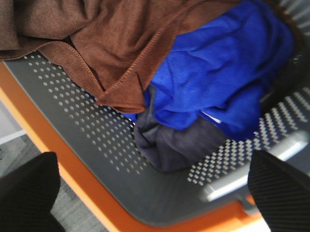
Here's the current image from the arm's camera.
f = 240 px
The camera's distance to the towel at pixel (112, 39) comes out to 11.8 inches.
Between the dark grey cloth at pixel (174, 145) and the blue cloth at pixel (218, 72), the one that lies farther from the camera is the dark grey cloth.
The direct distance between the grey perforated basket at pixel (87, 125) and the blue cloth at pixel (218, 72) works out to 6.7 inches.
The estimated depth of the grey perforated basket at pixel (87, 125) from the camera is 11.7 inches.
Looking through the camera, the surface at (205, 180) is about 10.6 inches away.
